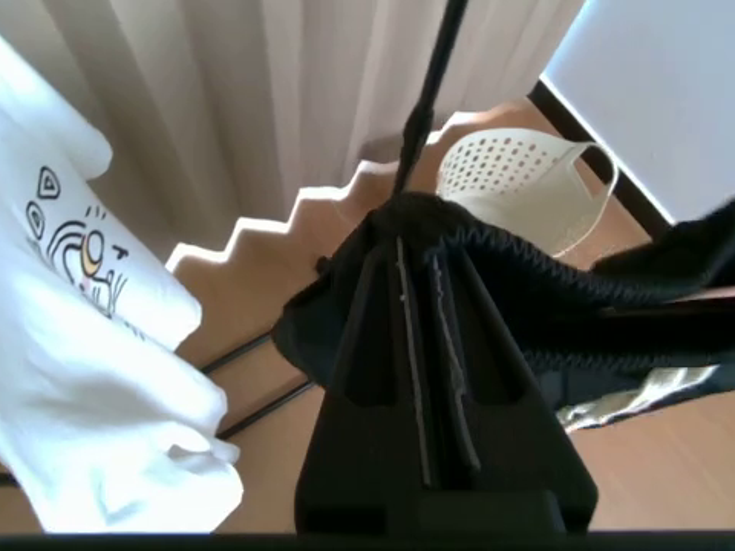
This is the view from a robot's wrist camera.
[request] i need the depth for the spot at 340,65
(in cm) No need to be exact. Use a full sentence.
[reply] Relative to the camera, the spot at 340,65 sits at a depth of 101 centimeters.
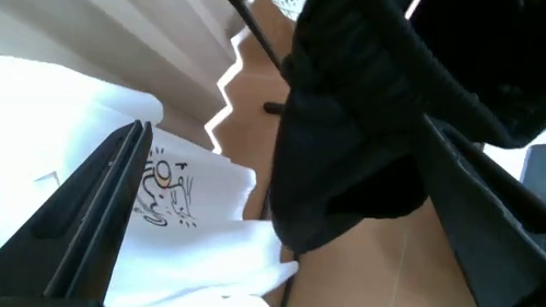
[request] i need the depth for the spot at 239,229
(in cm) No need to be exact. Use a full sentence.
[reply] Relative to the camera, the spot at 239,229 sits at a depth of 74 centimeters.
